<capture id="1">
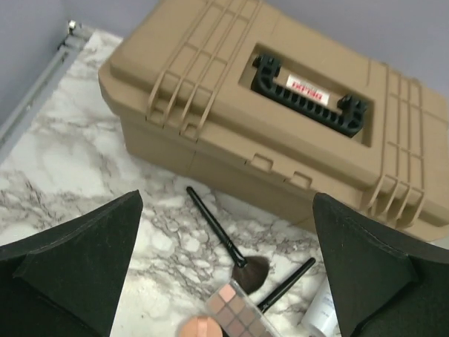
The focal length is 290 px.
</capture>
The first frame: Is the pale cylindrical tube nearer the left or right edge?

right

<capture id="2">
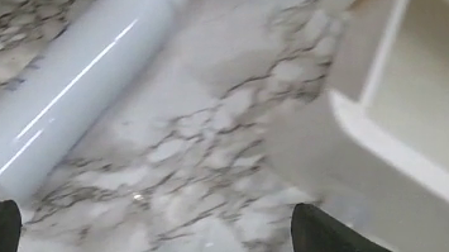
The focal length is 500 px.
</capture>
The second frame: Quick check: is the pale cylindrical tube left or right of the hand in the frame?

left

